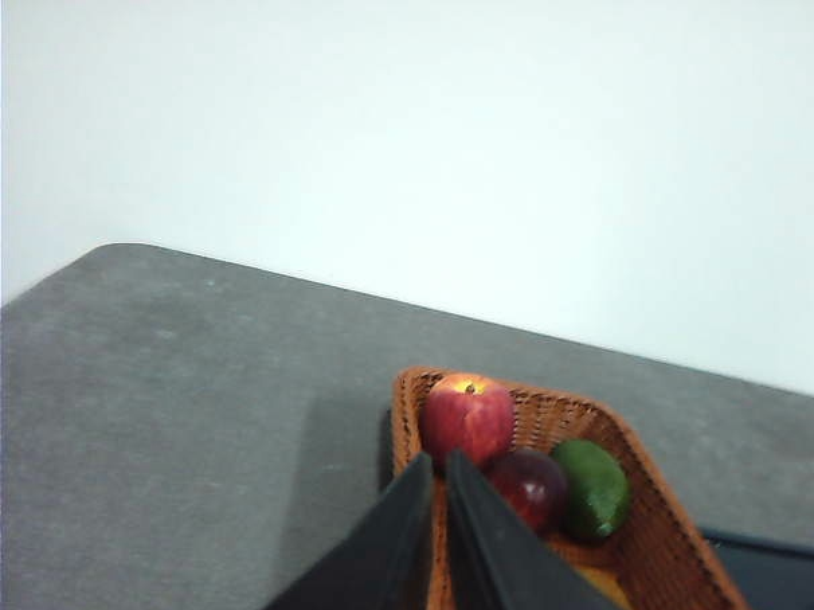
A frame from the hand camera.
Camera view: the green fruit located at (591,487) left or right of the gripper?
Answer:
right
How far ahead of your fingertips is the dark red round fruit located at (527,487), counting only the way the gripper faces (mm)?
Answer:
about 216 mm
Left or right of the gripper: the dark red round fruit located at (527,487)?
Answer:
right
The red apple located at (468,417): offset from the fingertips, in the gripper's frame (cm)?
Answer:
2 cm right; 14 cm down; 27 cm forward
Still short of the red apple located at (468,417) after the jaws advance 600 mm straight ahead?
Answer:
no
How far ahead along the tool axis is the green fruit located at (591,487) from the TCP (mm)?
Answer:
about 244 mm
